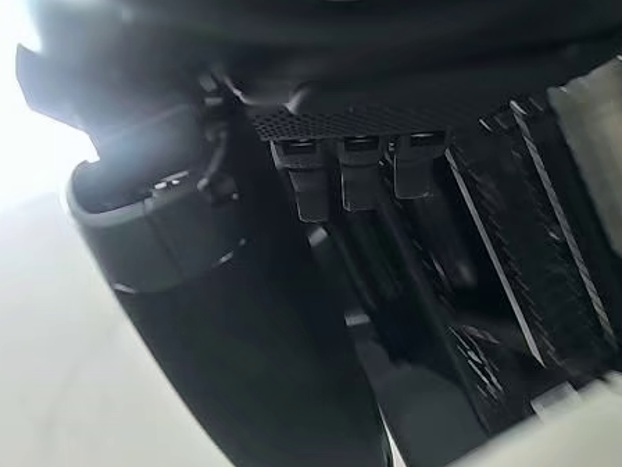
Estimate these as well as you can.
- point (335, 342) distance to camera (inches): 2.9
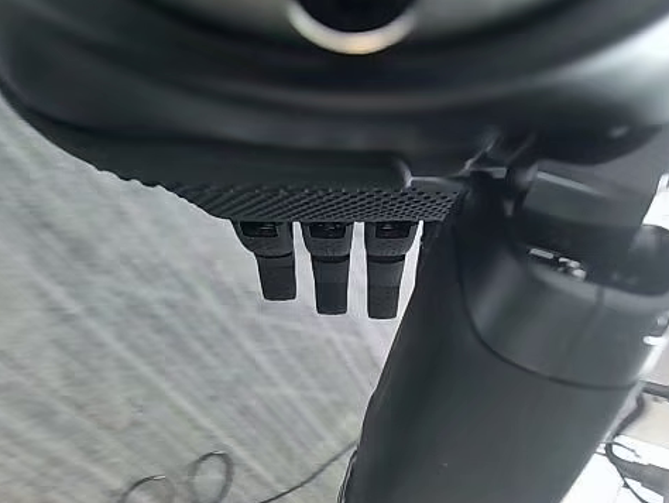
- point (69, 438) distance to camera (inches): 22.6
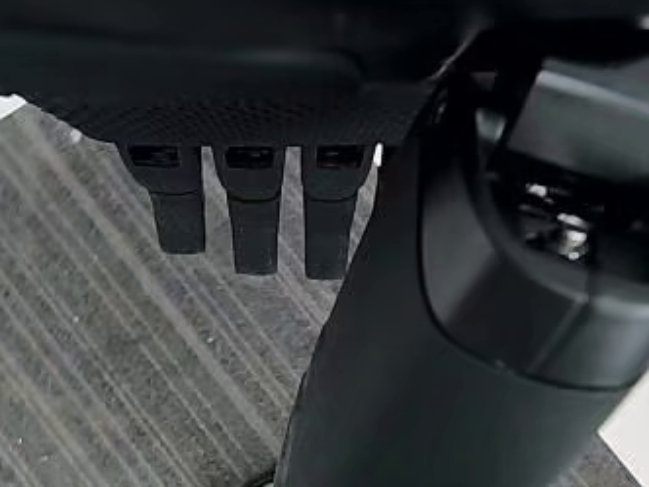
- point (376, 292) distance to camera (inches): 3.0
